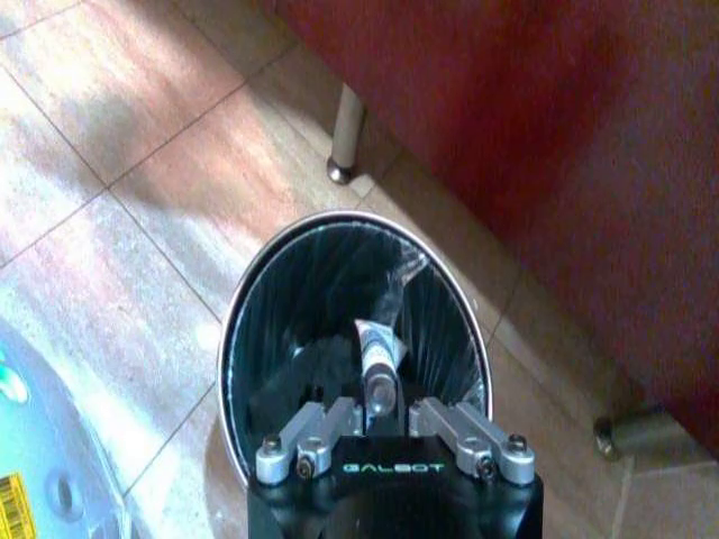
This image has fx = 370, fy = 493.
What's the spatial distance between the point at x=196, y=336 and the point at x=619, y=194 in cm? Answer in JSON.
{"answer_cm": 57.3}
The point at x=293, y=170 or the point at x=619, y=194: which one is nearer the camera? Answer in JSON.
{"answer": "point at x=619, y=194"}
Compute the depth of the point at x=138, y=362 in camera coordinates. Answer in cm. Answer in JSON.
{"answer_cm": 54.2}
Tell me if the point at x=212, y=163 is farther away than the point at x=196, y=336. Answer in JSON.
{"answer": true}
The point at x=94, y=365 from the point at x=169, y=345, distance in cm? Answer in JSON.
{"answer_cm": 10.0}
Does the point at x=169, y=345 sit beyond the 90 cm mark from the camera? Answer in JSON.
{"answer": false}
